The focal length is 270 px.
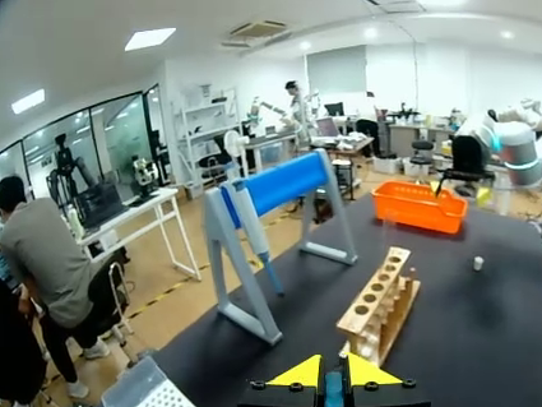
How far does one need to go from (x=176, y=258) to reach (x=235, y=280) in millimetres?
840

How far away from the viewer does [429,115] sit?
3.832 m

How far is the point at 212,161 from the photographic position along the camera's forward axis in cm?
317.7

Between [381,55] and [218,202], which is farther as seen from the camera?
[381,55]

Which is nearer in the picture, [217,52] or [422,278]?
[422,278]

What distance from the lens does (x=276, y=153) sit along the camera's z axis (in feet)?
17.548

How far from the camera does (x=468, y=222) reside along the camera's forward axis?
69.4 cm

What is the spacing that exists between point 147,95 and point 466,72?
626.3 centimetres

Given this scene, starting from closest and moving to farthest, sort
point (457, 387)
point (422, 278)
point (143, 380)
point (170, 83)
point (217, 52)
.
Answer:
point (457, 387), point (143, 380), point (422, 278), point (170, 83), point (217, 52)

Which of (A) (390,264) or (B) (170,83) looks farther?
(B) (170,83)

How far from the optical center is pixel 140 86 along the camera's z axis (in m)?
4.960

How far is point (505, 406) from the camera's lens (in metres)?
0.186

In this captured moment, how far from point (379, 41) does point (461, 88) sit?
189.5cm

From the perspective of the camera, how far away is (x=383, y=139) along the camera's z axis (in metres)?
4.796

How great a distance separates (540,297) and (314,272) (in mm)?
543

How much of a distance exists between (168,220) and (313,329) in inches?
137.61

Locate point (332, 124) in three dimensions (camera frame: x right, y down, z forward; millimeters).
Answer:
(581, -816, 2627)

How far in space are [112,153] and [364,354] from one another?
19.440 feet

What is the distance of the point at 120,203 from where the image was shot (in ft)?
5.772

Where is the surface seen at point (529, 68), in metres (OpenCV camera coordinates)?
(4.260, -2.865, 2.739)

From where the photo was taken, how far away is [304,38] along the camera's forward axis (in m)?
4.392

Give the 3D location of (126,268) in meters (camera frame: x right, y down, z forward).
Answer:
(-1.568, 0.591, 2.545)

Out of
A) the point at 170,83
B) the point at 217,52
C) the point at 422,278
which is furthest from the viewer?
the point at 217,52
